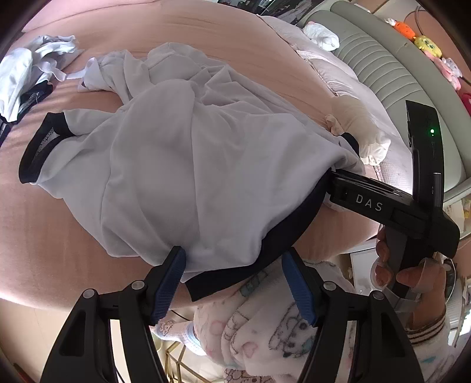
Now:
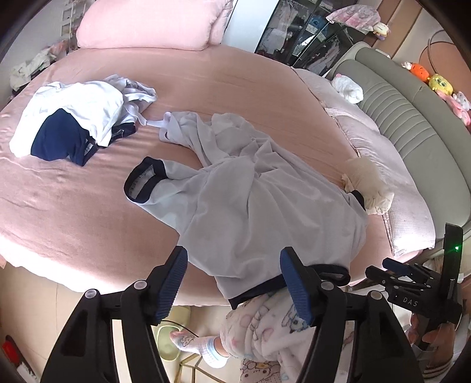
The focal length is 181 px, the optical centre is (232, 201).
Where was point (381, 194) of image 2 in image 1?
[378, 140]
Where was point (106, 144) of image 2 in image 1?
[15, 118]
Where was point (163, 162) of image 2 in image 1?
[65, 113]
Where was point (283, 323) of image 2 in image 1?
[271, 345]
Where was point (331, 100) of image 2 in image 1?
[303, 44]
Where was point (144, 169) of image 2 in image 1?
[46, 132]
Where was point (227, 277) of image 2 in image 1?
hidden
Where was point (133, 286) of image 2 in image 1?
on the gripper
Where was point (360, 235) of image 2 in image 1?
hidden
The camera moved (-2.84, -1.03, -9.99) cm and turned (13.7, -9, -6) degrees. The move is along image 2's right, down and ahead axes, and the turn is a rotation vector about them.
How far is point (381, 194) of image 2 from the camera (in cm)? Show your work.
Match in image 1: (378, 140)
Lens distortion: too large to triangulate
Estimated depth: about 30.6 cm
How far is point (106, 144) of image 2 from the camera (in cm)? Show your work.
Match in image 1: (15, 118)
Lens distortion: too large to triangulate
Estimated depth: about 22.9 cm
